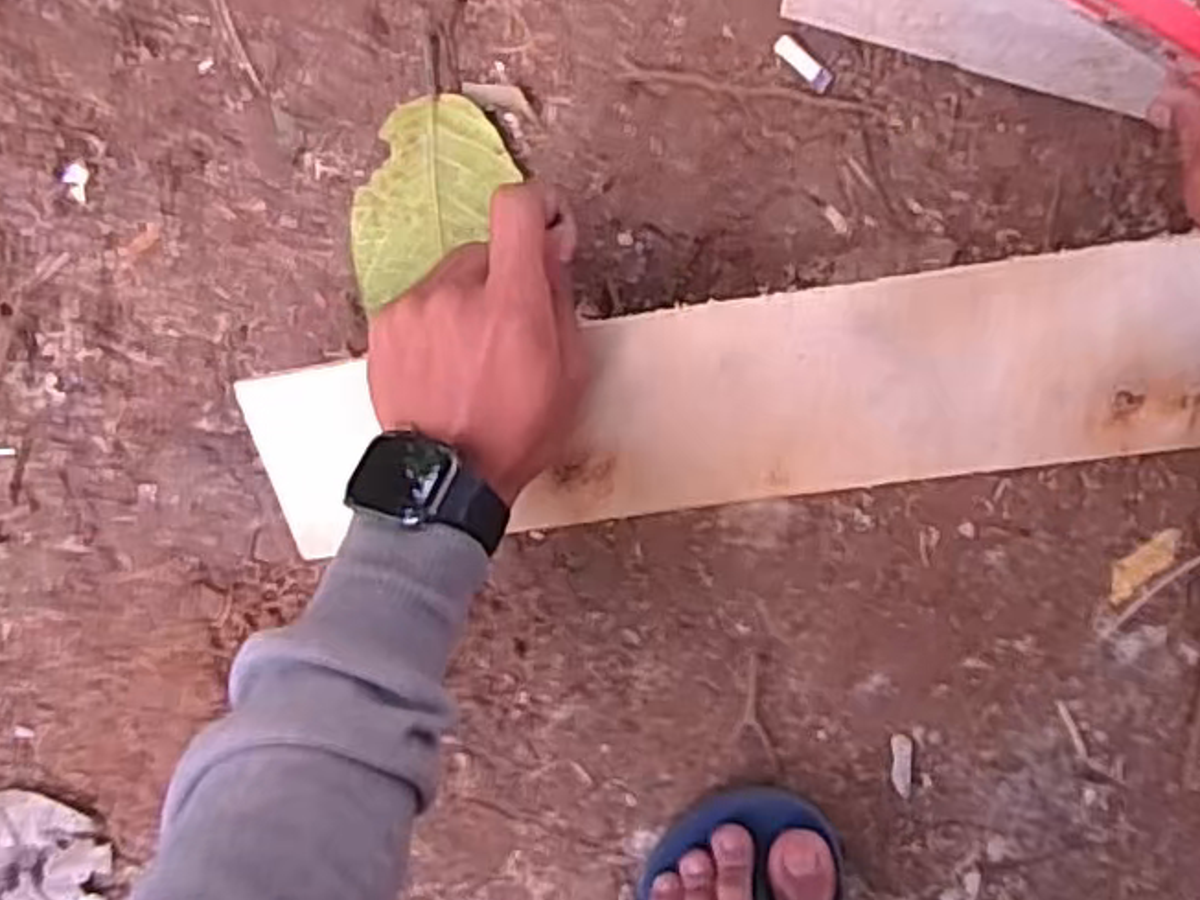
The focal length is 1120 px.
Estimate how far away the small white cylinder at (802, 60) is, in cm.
52.7
